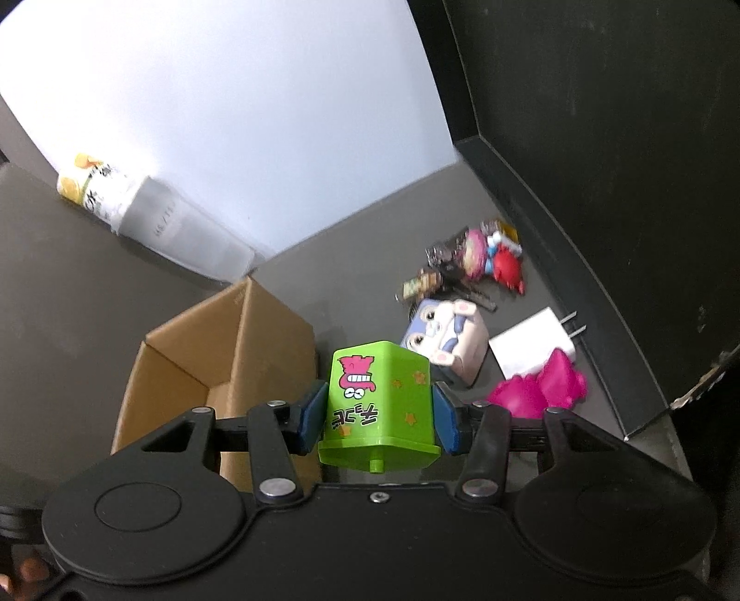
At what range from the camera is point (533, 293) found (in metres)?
0.239

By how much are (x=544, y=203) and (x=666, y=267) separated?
0.504 feet

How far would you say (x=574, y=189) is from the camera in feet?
0.652

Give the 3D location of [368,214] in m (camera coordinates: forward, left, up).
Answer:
(0.389, 0.013, 0.109)

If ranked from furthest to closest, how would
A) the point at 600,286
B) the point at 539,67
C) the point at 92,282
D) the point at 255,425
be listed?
the point at 92,282, the point at 600,286, the point at 539,67, the point at 255,425

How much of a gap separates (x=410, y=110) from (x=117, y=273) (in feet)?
1.279

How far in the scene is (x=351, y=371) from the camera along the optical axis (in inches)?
5.08

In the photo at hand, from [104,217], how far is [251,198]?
19.4 cm

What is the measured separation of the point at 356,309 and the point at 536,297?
15.8 centimetres

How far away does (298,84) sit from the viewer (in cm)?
29.1

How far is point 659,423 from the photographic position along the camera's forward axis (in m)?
0.139

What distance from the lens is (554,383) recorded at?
0.555 feet

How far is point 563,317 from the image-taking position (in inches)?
8.50

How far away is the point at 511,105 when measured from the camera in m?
0.235

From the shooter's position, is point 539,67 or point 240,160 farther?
point 240,160

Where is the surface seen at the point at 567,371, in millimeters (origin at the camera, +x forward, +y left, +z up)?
(168, -105, -36)

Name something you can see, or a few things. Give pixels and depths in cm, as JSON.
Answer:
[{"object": "bright white wall", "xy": [241, 138], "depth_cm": 32.7}, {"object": "green toy", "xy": [379, 402], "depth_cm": 11.6}]
